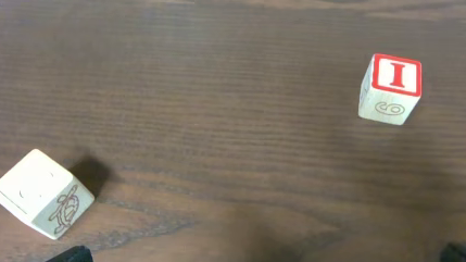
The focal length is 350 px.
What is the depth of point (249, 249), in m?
0.188
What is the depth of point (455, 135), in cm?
22.8
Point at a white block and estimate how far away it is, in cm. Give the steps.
Pixel: (38, 190)
Endpoints: (13, 168), (72, 223)
Apparent span = √((72 - 13)² + (223 - 168)²) = 81 px
Real span ≈ 4.0 cm
Depth = focal length × real span / apparent span = 350 × 4.0 / 81 = 17.3 cm
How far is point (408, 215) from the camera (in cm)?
19.9
